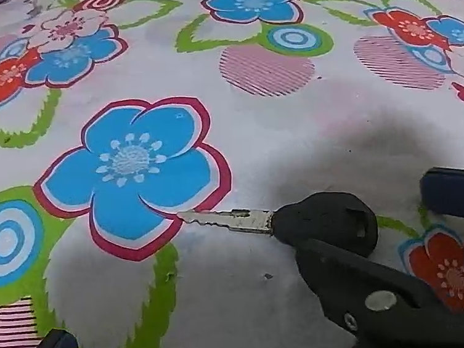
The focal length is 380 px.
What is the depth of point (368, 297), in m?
0.079
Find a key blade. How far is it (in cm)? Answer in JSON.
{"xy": [254, 221], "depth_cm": 14.1}
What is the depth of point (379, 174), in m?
0.153
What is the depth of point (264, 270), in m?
0.131
